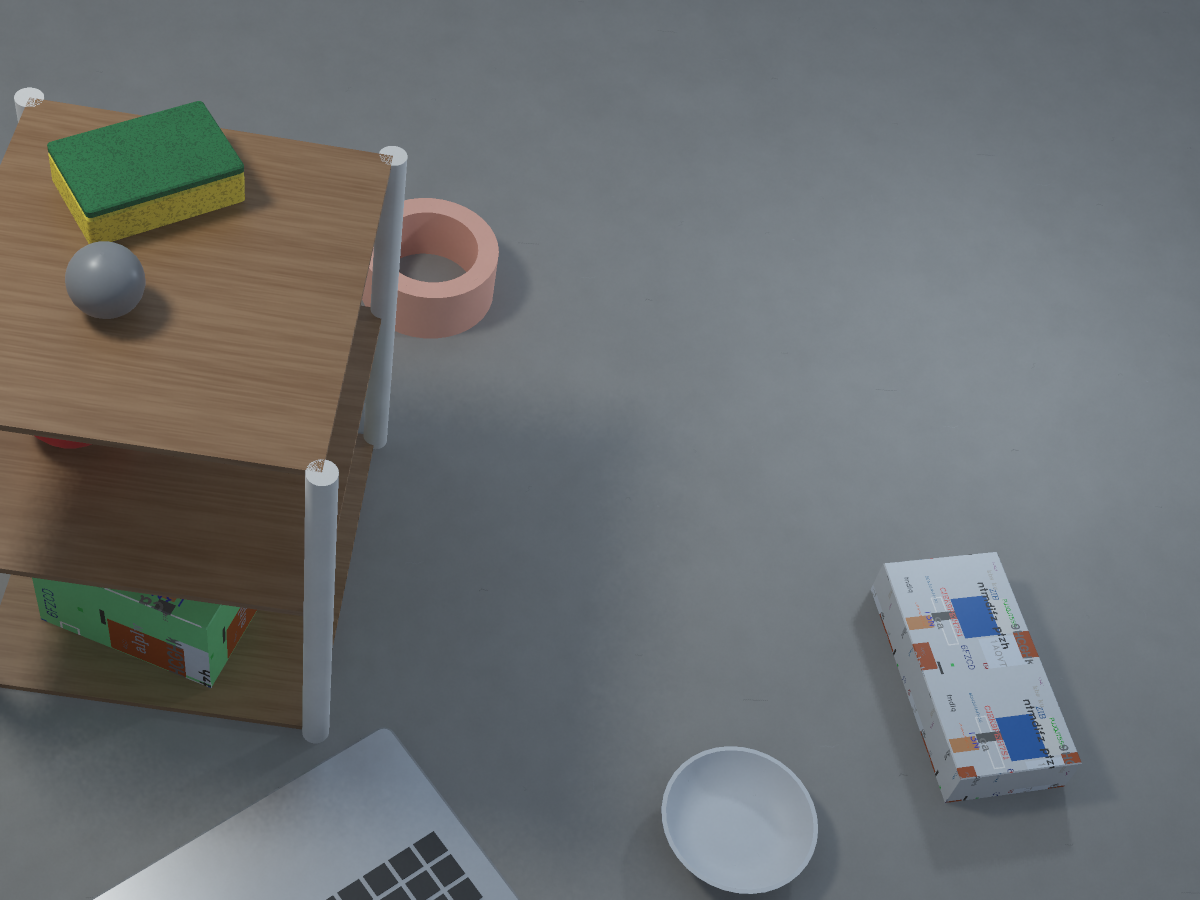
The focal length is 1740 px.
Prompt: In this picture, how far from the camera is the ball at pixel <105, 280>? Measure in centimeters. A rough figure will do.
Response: 94

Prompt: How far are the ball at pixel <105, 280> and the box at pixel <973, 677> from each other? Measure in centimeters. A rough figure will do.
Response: 65

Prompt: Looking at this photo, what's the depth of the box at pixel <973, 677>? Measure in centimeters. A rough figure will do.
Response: 122

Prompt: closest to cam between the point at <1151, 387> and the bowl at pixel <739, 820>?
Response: bowl at pixel <739, 820>

